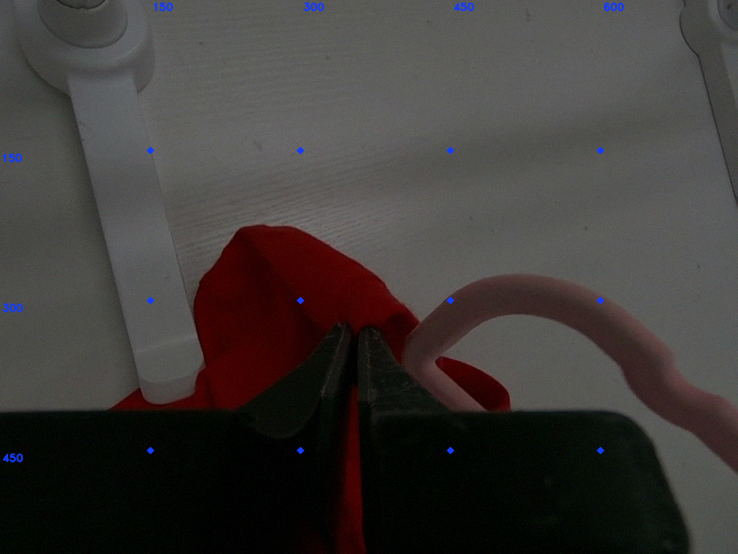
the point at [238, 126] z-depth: 0.261 m
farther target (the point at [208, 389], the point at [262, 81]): the point at [262, 81]
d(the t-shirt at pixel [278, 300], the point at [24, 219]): 0.132 m
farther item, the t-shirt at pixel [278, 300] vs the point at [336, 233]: the point at [336, 233]
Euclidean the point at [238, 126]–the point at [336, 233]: 0.084 m
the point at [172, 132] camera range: 0.247 m
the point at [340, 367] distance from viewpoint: 0.106 m
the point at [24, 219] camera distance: 0.216 m
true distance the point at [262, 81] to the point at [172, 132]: 0.063 m
